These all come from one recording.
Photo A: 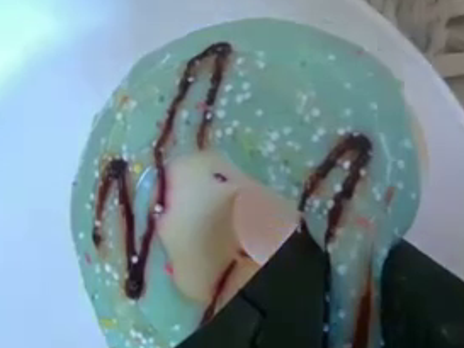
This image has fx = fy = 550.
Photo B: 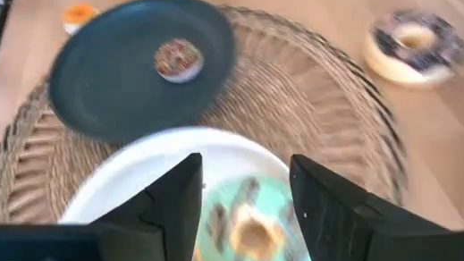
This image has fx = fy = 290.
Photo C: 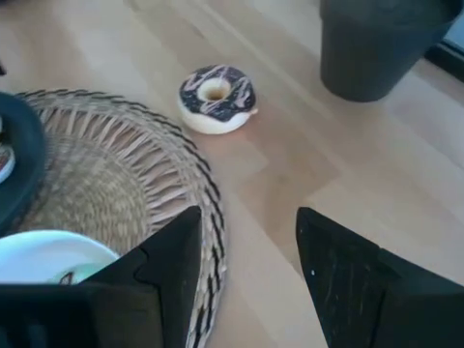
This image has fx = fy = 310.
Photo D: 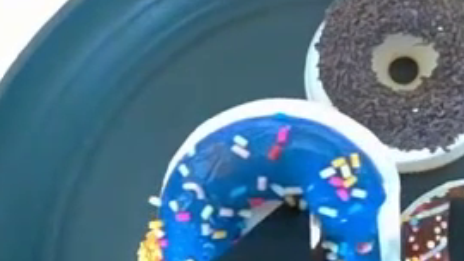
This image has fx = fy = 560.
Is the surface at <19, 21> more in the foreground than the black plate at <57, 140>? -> Nope
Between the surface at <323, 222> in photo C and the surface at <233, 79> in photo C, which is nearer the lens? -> The surface at <323, 222> in photo C
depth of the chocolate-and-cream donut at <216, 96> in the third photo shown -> ~321 millimetres
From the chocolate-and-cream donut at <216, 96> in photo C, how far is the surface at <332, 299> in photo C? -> ~268 millimetres
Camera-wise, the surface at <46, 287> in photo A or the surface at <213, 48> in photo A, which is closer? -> The surface at <213, 48> in photo A
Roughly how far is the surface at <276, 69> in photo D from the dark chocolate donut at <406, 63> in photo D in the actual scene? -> ~38 millimetres
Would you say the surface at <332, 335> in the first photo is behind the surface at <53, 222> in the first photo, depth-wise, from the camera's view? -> Nope
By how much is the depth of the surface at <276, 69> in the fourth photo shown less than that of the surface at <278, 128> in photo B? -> 109 millimetres
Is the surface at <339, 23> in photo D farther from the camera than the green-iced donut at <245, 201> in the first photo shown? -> Yep
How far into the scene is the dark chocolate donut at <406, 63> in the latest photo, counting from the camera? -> ~130 millimetres
